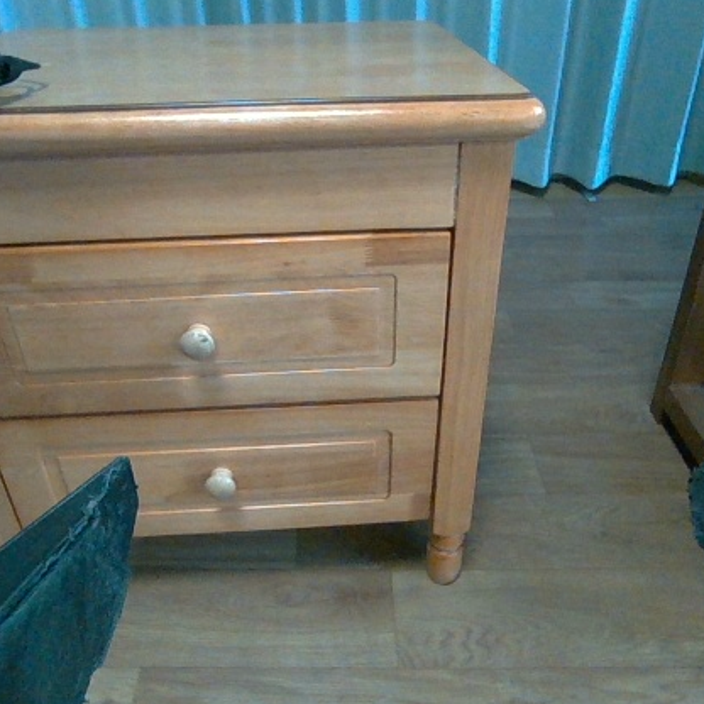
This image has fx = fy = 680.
### Looking at the image, is the drawer seen at (187, 344) situated on the gripper's left or right?
left

### Project the fingertip-to-drawer seen at (187, 344) vector onto the approach axis: how long is it? (in centimetres) Digits only.
33.9

